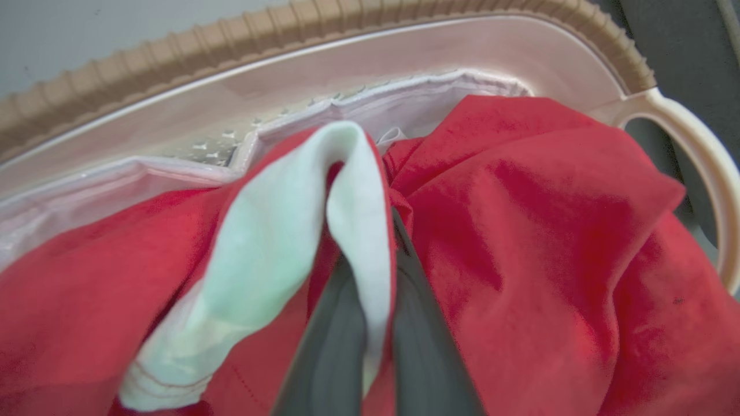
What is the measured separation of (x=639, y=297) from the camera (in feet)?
0.349

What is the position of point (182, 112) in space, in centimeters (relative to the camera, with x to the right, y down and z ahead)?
(-6.2, -2.9, 9.2)

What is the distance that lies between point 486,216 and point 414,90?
79mm

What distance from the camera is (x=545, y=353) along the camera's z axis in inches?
4.31

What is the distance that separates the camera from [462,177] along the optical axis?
0.379 ft

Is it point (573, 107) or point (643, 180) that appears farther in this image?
point (573, 107)

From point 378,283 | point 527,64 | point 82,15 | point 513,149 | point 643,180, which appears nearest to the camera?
point 378,283

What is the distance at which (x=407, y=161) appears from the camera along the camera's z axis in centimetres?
14.2

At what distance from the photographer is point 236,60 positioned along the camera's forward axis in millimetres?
83

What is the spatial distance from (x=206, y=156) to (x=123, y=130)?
0.035 metres

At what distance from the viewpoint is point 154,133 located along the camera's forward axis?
0.094 m

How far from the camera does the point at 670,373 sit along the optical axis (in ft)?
0.341

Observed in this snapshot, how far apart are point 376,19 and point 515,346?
0.132m

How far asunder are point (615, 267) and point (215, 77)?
0.150m

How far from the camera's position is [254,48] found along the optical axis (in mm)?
83

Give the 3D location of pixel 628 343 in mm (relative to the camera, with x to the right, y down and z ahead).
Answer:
(109, 61, 113)

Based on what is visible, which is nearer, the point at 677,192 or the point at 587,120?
the point at 677,192
